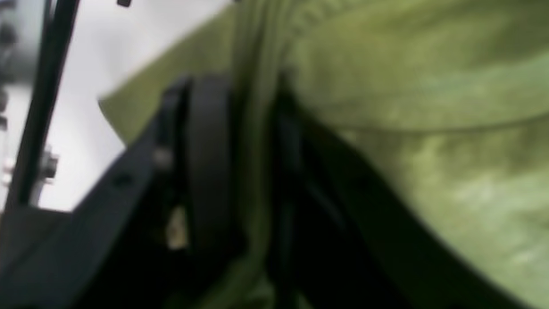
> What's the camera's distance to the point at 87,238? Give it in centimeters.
around 7.0 centimeters
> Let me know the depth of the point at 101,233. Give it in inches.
around 2.8 inches
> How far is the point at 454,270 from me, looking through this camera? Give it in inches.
around 2.6 inches
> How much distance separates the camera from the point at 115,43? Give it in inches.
around 10.5 inches
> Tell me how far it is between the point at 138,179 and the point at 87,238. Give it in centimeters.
around 1.6 centimeters
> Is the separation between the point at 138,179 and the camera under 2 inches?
no
